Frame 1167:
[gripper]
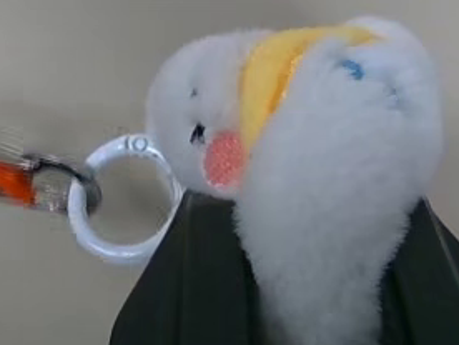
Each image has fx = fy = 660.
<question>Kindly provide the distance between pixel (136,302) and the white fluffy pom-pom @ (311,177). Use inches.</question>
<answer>0.8 in</answer>
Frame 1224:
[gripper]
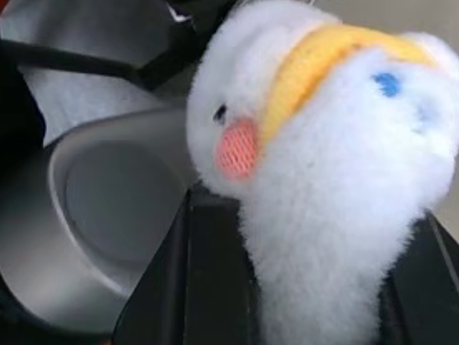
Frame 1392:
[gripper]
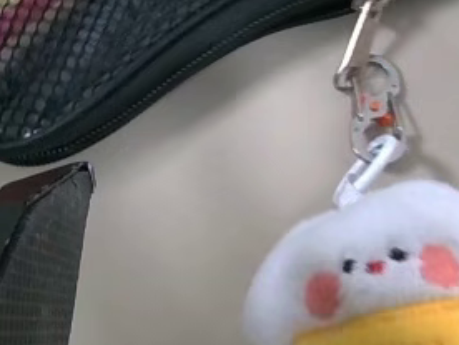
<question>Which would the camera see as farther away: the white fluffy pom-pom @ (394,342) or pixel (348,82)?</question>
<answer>pixel (348,82)</answer>
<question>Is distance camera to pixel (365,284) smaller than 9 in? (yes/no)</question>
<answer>yes</answer>
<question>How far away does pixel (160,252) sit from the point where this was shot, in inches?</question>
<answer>7.1 in</answer>
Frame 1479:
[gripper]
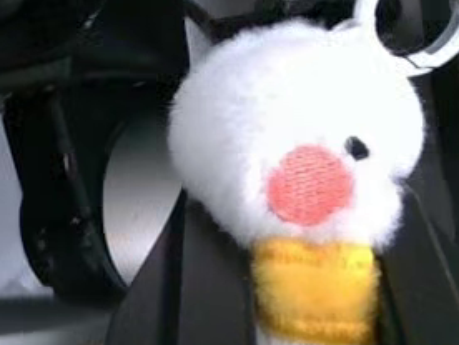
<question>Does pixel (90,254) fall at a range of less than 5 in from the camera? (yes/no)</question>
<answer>no</answer>
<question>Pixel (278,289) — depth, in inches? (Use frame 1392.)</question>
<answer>5.4 in</answer>
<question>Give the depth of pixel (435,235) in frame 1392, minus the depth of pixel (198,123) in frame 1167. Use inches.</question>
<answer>1.6 in</answer>
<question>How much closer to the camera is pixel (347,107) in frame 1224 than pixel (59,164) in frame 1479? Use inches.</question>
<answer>5.0 in</answer>
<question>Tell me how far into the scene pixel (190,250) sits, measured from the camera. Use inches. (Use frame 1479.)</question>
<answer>3.0 in</answer>
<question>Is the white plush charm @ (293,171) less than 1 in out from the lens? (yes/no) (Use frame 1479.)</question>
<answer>no</answer>
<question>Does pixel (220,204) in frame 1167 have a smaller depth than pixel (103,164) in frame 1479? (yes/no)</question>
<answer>yes</answer>
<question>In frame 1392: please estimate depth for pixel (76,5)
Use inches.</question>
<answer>7.2 in</answer>
